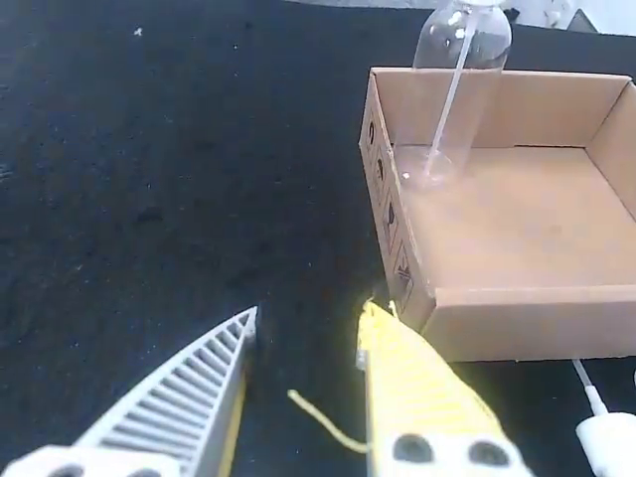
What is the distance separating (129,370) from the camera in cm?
18.4

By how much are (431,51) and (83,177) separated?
189 mm

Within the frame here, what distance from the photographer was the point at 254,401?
0.600 ft

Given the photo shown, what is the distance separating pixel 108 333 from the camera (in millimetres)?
193

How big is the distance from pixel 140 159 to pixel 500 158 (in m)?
0.216

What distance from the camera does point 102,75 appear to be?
301 millimetres

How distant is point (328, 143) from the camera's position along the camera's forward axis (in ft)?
0.910

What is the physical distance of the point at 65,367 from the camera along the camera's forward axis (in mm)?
183

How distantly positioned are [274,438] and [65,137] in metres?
0.205

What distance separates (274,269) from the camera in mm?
220

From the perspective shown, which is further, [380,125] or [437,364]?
[380,125]

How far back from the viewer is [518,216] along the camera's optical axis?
0.833ft

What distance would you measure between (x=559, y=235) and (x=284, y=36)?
23.7cm

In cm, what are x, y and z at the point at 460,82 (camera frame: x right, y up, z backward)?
(7.2, 7.0, -21.2)

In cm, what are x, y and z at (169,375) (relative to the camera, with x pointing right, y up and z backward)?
(-3.0, -3.1, -9.8)

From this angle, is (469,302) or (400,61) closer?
(469,302)

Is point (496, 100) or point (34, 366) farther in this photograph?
point (496, 100)
